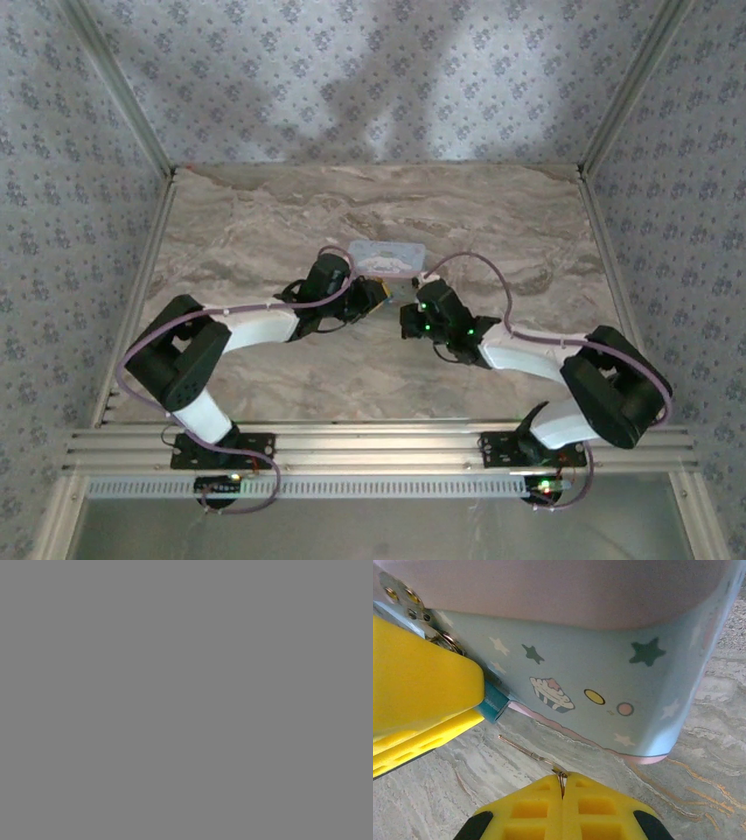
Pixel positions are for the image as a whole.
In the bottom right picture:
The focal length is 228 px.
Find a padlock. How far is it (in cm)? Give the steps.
Location: (491, 705)
Edges: (480, 713), (498, 690)
Size in pixels = sqrt((498 - 480)^2 + (713 - 690)^2) = 29 px
True size: about 1.1 cm
Distance = focal length * true size / size in pixels = 228 * 1.1 / 29 = 8.6 cm
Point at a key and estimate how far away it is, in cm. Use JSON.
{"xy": [529, 753], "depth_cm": 16.5}
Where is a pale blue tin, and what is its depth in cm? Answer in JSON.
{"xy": [606, 665], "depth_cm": 5.4}
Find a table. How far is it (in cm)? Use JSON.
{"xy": [676, 794], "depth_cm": 12.3}
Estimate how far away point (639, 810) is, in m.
0.06
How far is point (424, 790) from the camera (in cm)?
19.3
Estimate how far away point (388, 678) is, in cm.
6.0
